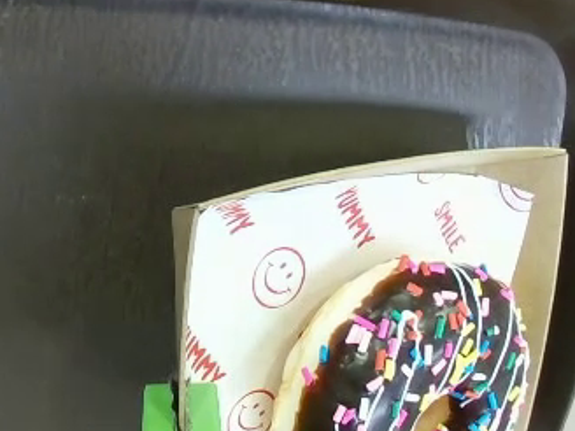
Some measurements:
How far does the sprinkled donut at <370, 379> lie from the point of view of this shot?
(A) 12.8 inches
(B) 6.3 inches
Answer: (B) 6.3 inches
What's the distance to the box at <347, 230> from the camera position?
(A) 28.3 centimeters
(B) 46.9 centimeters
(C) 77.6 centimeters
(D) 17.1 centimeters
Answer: (D) 17.1 centimeters
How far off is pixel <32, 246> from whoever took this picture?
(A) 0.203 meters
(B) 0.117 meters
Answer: (A) 0.203 meters
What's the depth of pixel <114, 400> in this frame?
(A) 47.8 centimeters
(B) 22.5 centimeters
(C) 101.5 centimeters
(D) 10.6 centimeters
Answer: (B) 22.5 centimeters
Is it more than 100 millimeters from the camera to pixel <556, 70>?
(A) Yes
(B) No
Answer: (A) Yes
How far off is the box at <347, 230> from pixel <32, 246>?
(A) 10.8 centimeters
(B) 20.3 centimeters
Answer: (A) 10.8 centimeters
